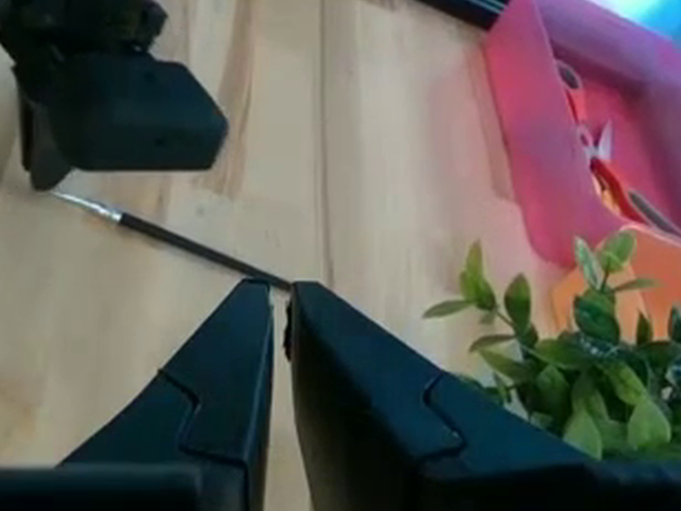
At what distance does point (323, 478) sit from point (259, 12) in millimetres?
475

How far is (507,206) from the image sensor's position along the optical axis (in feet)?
1.808

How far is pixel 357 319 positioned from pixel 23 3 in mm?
220

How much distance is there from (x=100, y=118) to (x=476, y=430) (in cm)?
19.5

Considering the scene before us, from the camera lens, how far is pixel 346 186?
47.0 centimetres

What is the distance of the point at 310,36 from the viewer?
0.533 m

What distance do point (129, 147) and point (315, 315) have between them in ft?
0.550

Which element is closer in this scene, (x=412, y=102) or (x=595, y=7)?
(x=412, y=102)

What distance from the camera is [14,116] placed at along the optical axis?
0.359 m

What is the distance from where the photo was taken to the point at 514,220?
1.797 feet

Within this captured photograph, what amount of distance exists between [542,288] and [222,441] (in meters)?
0.483

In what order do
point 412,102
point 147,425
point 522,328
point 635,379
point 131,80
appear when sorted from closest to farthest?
point 147,425, point 131,80, point 635,379, point 522,328, point 412,102

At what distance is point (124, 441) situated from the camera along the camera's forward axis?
0.200ft

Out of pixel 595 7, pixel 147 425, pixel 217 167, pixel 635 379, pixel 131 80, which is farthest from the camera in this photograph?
pixel 595 7

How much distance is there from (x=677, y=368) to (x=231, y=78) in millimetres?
298

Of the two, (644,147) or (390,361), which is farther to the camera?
(644,147)

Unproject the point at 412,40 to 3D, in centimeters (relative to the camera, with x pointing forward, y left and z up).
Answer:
(60.3, -5.8, 17.8)

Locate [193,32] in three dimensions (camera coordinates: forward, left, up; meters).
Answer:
(0.468, 0.098, 0.150)

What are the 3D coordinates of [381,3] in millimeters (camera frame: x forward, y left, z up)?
(610, -34, 214)

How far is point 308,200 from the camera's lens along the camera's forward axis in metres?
0.444

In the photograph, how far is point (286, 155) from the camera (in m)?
0.455

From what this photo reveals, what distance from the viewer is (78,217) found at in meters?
0.351

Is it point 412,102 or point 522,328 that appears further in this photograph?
point 412,102
